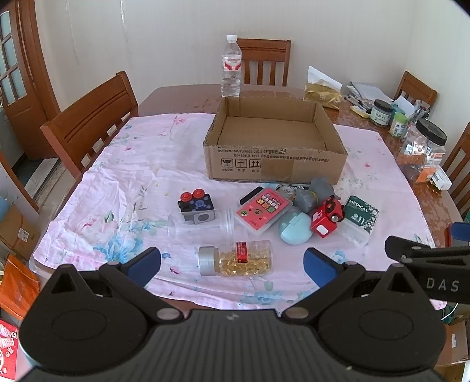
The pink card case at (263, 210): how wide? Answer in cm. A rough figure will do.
Approximately 6 cm.
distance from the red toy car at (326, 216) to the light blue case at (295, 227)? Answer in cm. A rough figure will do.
Approximately 5 cm.
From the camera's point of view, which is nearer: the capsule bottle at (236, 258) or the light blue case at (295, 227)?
The capsule bottle.
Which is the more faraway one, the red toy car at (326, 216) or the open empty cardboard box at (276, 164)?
The open empty cardboard box.
